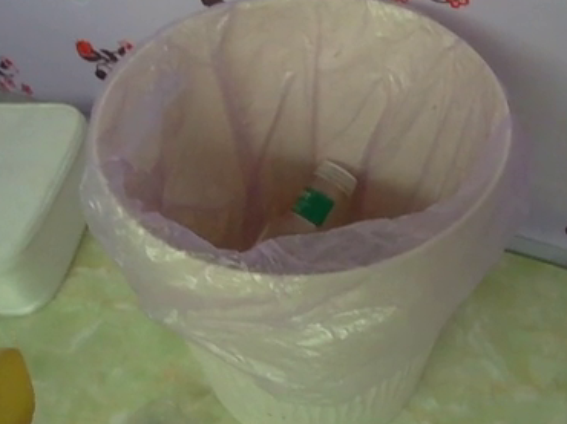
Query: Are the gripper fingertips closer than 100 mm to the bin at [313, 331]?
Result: No
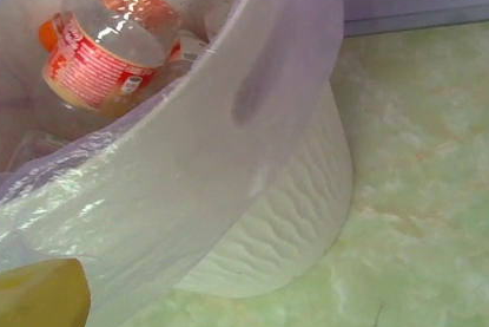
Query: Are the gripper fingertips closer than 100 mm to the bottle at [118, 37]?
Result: No
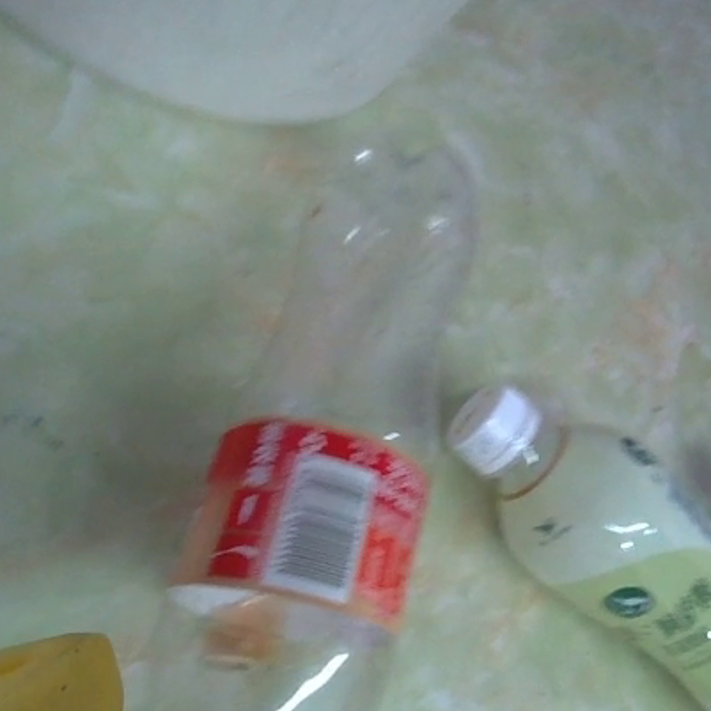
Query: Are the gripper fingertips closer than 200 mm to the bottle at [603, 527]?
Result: Yes
